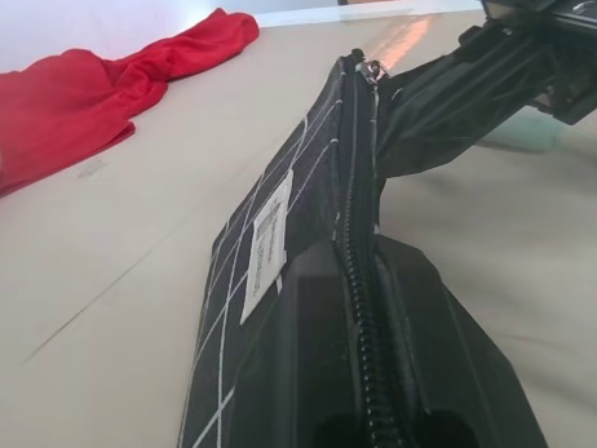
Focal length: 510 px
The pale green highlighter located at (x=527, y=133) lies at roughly 11.2 in from the camera.
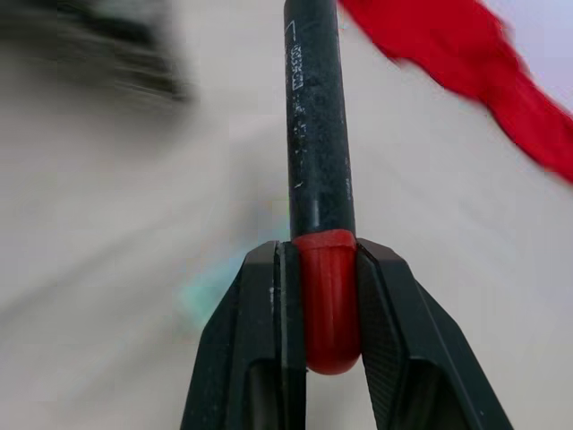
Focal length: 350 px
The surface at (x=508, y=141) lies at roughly 17.5 in from the camera.
